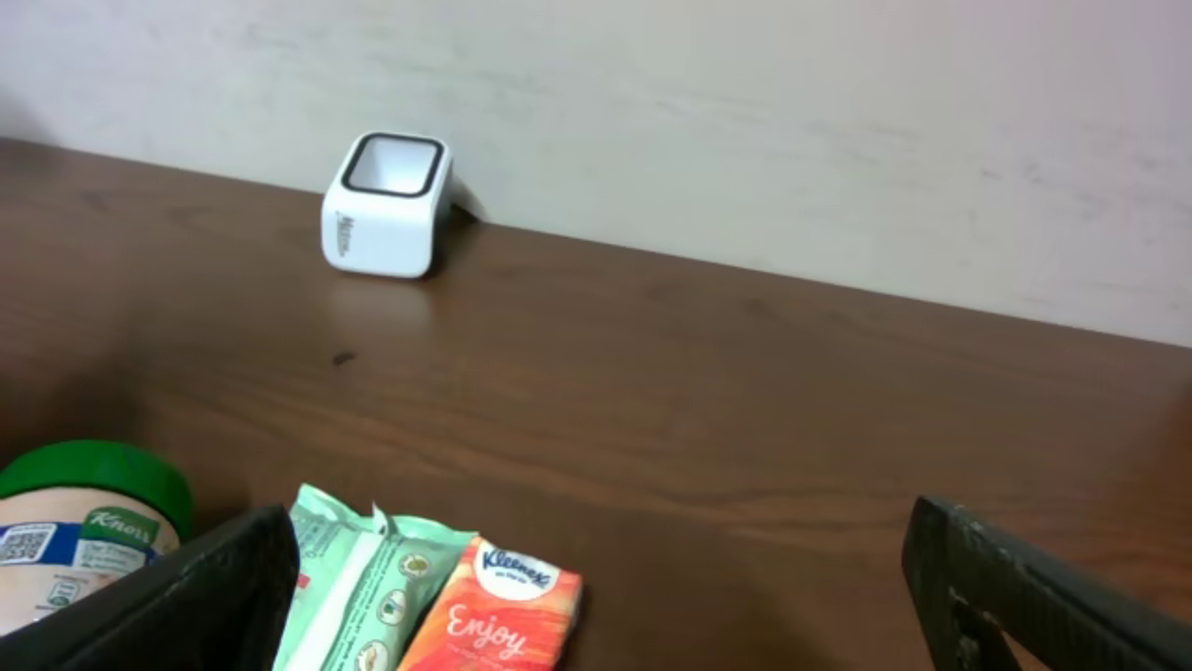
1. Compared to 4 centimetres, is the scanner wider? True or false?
true
